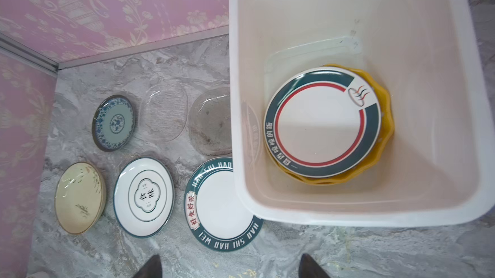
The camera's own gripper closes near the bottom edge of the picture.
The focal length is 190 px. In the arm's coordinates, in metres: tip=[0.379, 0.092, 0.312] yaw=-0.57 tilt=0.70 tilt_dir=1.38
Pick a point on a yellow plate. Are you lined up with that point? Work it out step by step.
Yellow plate: pixel (371, 160)
Where the gripper would land if lowered straight down: (274, 213)
Error right in the image ~ 0.154 m
Error up in the image ~ 0.083 m
Image right, in the arm's axes = (cos(yaw), sin(yaw)) = (cos(-0.57), sin(-0.57)) = (0.842, -0.540)
Image up, in the arm's axes = (-sin(yaw), cos(yaw)) = (0.540, 0.842)
Move = error right * image right + error up * image up = 0.154 * (0.842, -0.540) + 0.083 * (0.540, 0.842) = (0.174, -0.013) m
Goal = tip + move = (0.379, 0.092) + (0.174, -0.013) = (0.553, 0.079) m
Distance to move = sqrt(0.174**2 + (-0.013)**2) = 0.174 m
Lined up (within 0.02 m)? 0.174 >= 0.02, so no
